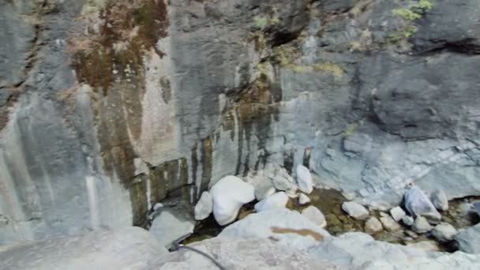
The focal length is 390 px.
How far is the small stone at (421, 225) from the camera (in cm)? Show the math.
Edge pixels: (414, 219), (430, 231)
True span ≈ 21.3 cm
Span in the image = √((430 − 414)² + (231 − 219)²) = 20 px
Depth = focal length × true span / span in the image = 390 × 21.3 / 20 = 415.4 cm
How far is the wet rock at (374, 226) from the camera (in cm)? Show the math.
Edge pixels: (364, 227), (383, 227)
True span ≈ 21.3 cm
Span in the image = 383 − 364 = 19 px
Depth = focal length × true span / span in the image = 390 × 21.3 / 19 = 437.2 cm
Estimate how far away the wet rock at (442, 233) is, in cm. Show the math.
Edge pixels: (435, 225), (452, 238)
True span ≈ 23.0 cm
Span in the image = √((452 − 435)² + (238 − 225)²) = 21 px
Depth = focal length × true span / span in the image = 390 × 23.0 / 21 = 427.1 cm
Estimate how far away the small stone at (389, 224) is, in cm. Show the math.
Edge pixels: (380, 216), (396, 230)
True span ≈ 23.3 cm
Span in the image = √((396 − 380)² + (230 − 216)²) = 21 px
Depth = focal length × true span / span in the image = 390 × 23.3 / 21 = 432.7 cm
